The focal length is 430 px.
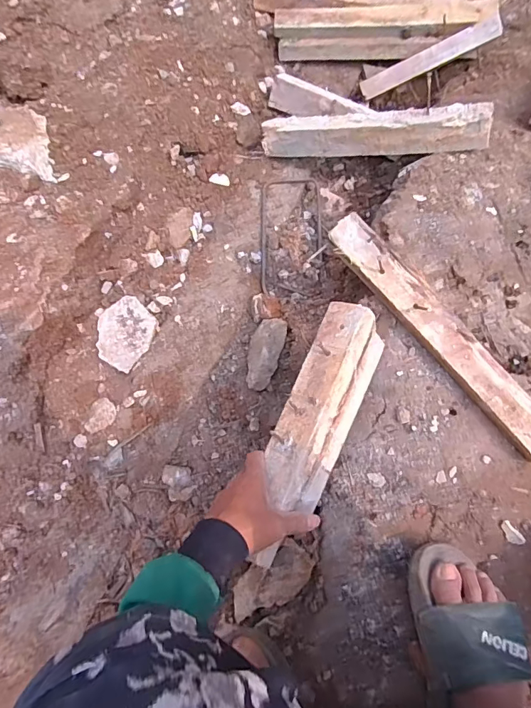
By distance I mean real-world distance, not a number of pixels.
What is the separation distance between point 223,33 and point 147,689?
3.459ft

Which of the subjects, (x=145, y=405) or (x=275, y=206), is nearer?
(x=145, y=405)

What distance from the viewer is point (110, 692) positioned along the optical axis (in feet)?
0.63

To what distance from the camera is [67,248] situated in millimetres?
703

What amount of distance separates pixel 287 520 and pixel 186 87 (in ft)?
2.63

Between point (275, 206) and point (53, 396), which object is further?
point (275, 206)

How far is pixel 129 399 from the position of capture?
76.0cm

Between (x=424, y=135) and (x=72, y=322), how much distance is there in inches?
26.26

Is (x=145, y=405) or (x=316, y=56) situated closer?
(x=145, y=405)

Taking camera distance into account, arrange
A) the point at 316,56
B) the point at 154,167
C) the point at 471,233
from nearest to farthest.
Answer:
1. the point at 471,233
2. the point at 154,167
3. the point at 316,56

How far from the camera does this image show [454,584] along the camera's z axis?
0.49 m

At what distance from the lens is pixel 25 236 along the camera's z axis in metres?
0.69

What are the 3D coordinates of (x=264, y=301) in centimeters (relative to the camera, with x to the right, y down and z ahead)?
(-0.2, -9.3, 76.3)

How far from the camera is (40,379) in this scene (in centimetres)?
73.6

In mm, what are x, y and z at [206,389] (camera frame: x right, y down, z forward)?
(-106, 63, 763)

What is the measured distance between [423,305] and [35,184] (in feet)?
2.17

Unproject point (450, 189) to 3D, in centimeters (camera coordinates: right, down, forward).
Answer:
(29.2, -26.0, 67.6)

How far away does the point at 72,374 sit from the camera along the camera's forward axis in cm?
77.1

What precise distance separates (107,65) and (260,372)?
64.1 centimetres

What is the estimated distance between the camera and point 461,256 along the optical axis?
24.33 inches

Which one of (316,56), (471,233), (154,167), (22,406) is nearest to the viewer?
(471,233)

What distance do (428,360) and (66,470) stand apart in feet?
2.04

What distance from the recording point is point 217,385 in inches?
30.06
